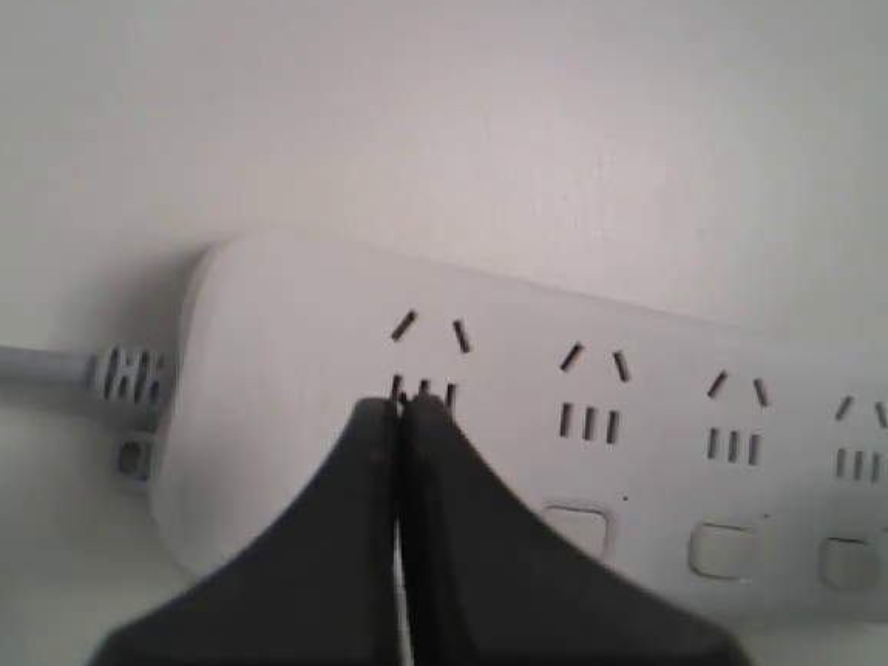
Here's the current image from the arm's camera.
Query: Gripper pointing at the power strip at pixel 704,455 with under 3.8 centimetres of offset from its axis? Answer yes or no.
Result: No
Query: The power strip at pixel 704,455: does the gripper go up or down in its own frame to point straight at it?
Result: Move down.
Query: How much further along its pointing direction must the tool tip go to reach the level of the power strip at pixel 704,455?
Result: 6 centimetres ahead.
